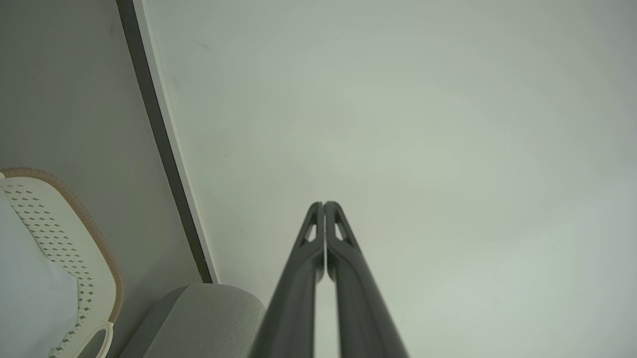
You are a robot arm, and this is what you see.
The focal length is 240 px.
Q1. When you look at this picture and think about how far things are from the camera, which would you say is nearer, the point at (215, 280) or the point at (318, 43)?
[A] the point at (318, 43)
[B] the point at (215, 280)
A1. A

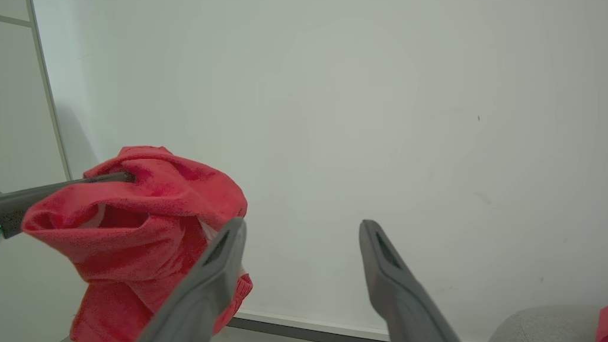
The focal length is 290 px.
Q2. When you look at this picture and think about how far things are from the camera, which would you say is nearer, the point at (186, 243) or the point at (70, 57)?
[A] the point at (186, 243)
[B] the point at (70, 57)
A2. A

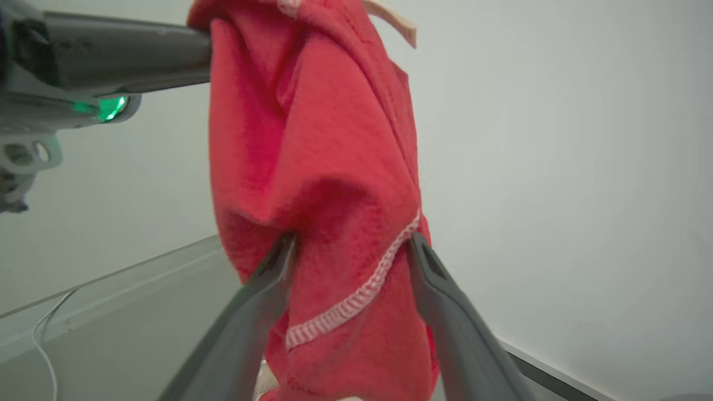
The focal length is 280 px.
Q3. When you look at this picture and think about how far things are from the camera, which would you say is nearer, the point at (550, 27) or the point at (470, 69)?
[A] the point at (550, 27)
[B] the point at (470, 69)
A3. A

